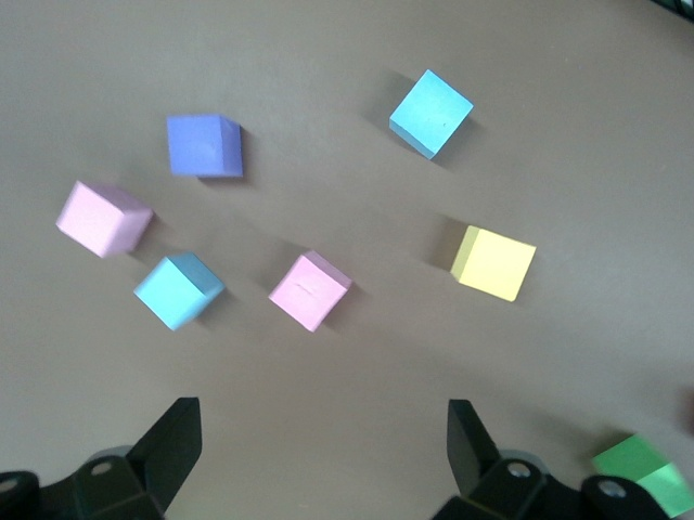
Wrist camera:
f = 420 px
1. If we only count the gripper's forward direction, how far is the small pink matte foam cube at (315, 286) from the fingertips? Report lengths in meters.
0.297 meters
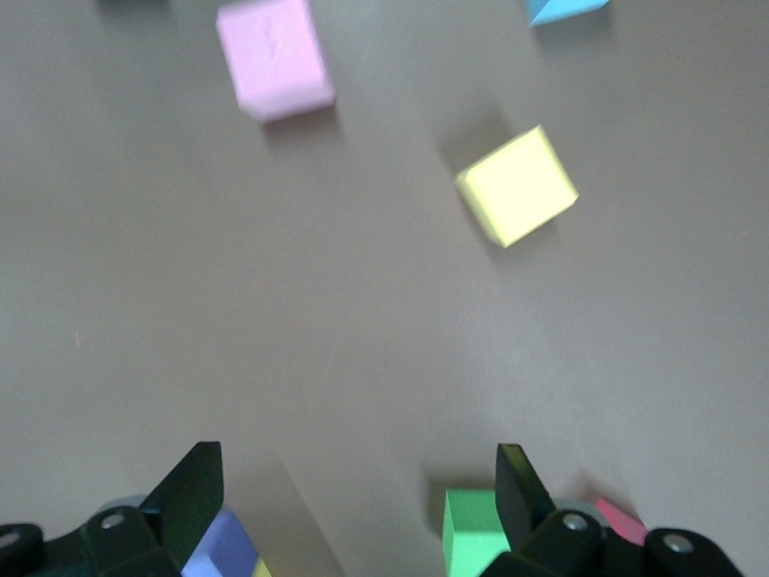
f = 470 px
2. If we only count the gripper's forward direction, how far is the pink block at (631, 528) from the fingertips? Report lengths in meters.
0.263 meters
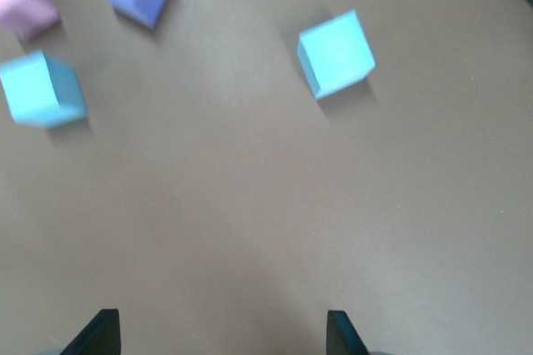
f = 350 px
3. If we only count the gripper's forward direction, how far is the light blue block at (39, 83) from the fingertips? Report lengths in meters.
0.249 meters
